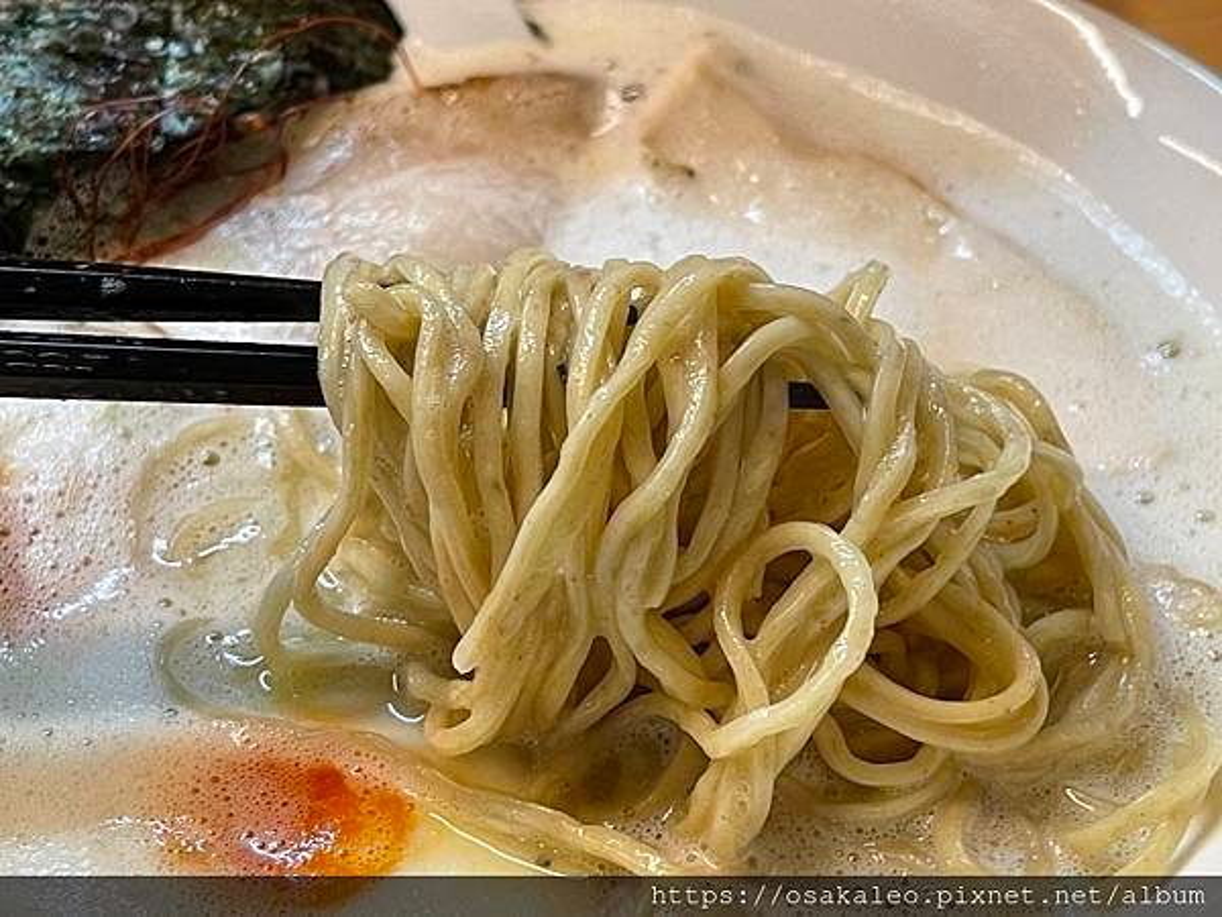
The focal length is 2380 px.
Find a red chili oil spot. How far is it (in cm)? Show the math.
Pixel: (284, 820)
Edges: (159, 818), (412, 824)
Apparent size = sqrt((412 - 159)^2 + (824 - 818)^2) = 253 px
Actual size ≈ 2.1 cm
Distance from the camera = focal length * actual size / apparent size = 2380 * 2.1 / 253 = 19.8 cm
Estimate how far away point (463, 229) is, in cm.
24.2
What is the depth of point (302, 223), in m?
0.246
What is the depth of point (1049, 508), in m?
0.199
